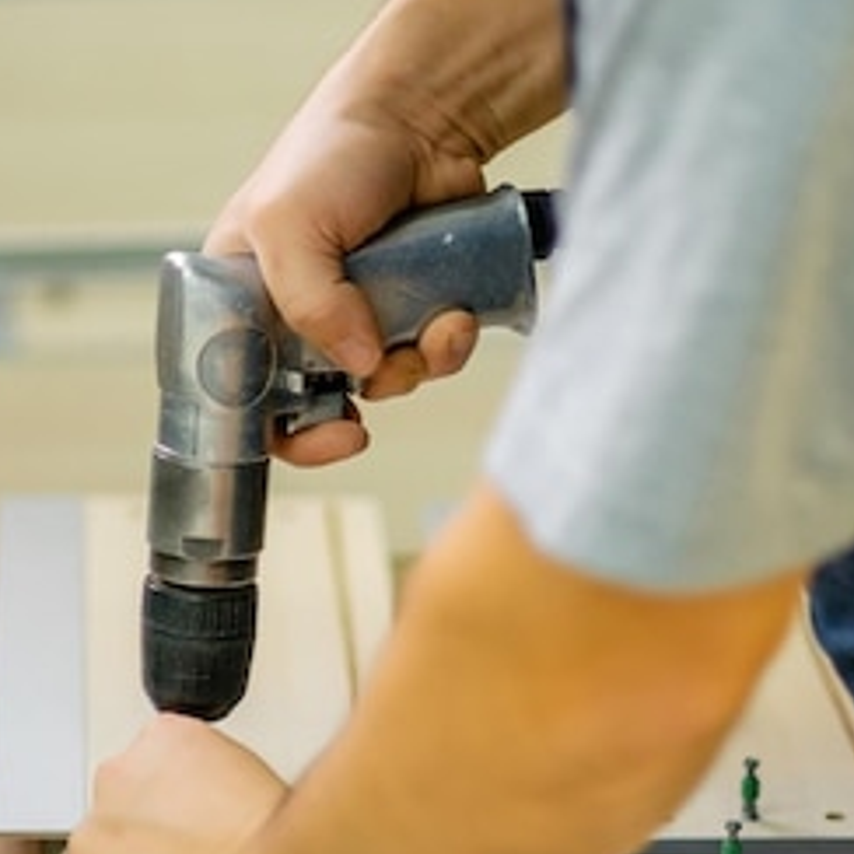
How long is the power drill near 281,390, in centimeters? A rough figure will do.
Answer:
It comes to about 23 centimeters.
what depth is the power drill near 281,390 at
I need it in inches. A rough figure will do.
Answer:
It's 72 inches away.
